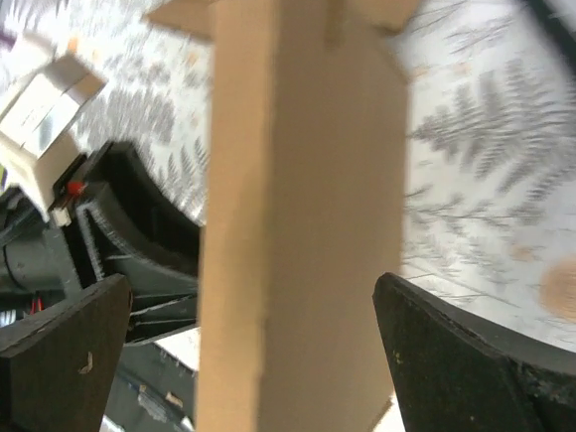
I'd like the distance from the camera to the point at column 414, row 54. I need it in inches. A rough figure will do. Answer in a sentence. The depth of the point at column 414, row 54 is 14 inches.
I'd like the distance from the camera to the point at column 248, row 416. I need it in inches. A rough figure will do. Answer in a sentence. The depth of the point at column 248, row 416 is 8 inches.
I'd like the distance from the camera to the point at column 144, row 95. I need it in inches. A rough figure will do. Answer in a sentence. The depth of the point at column 144, row 95 is 19 inches.
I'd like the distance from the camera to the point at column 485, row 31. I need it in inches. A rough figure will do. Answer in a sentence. The depth of the point at column 485, row 31 is 13 inches.
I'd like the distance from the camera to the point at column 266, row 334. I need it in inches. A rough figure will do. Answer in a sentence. The depth of the point at column 266, row 334 is 8 inches.
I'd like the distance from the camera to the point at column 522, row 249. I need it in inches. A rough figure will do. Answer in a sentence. The depth of the point at column 522, row 249 is 13 inches.
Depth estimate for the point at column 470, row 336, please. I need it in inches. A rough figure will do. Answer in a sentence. The range from the camera to the point at column 470, row 336 is 4 inches.
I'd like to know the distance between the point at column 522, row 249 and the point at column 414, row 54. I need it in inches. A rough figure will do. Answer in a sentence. As the crow flies, the point at column 522, row 249 to the point at column 414, row 54 is 7 inches.
